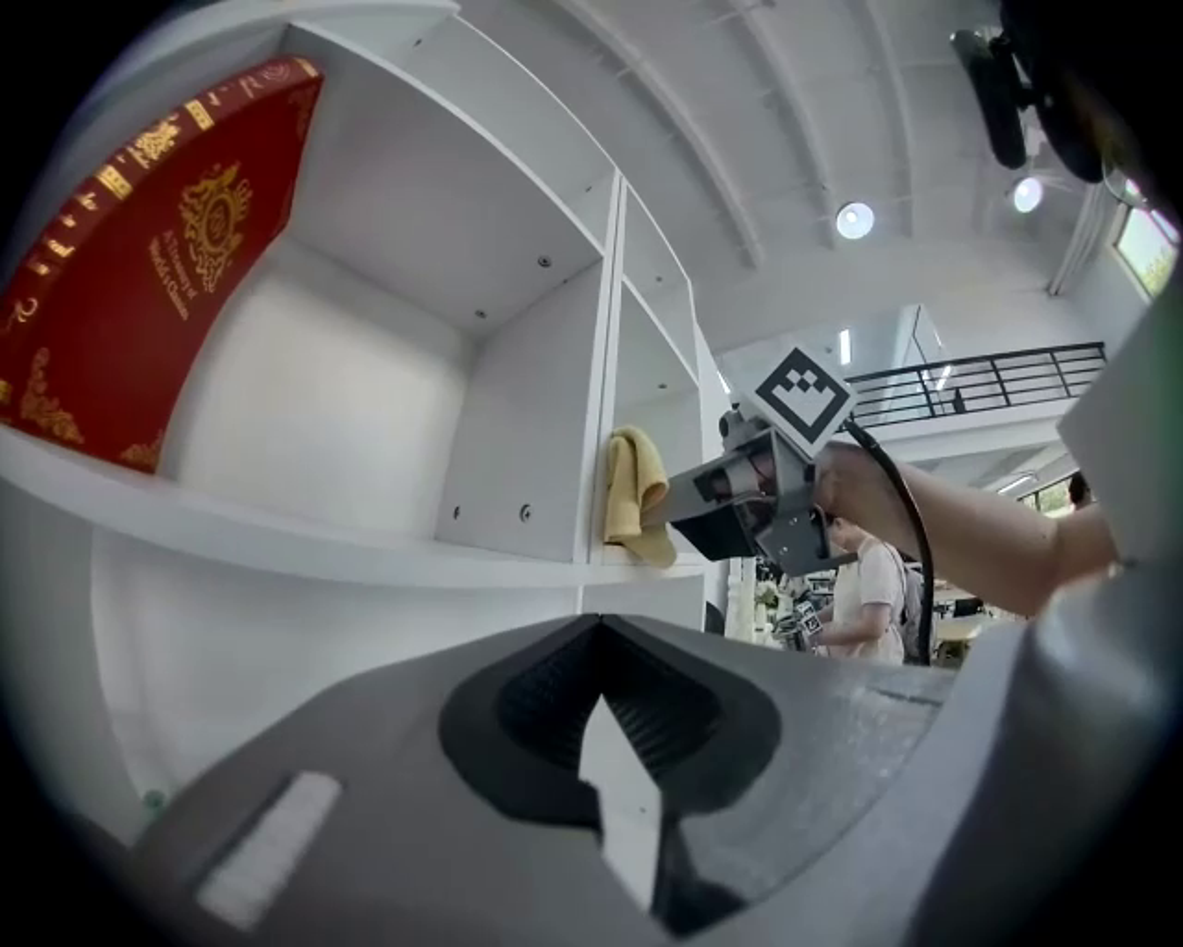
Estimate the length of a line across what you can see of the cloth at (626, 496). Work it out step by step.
Actual size ≈ 4.0 cm
Edges: (605, 496), (662, 496)
Size in pixels = 662 - 605 = 57 px
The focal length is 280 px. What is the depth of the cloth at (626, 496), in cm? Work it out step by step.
Distance = focal length * actual size / size in pixels = 280 * 4.0 / 57 = 19.6 cm
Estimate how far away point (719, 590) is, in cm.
113.5
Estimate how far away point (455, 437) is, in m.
0.351
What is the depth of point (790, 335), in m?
3.315
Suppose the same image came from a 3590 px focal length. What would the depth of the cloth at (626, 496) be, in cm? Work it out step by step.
Distance = focal length * actual size / size in pixels = 3590 * 4.0 / 57 = 251.9 cm
